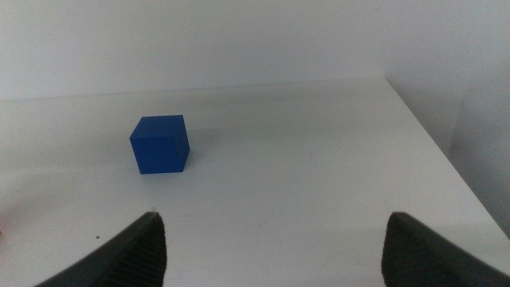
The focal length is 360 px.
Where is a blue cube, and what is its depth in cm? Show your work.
Position in the image: (158, 139)
Edges: (132, 146), (188, 142)
Span in pixels = √((188 − 132)² + (146 − 142)²) = 56 px
True span ≈ 6.7 cm
Depth = focal length × true span / span in pixels = 360 × 6.7 / 56 = 43.1 cm
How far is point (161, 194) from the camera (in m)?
0.39
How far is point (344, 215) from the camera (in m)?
0.35
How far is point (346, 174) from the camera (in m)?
0.40
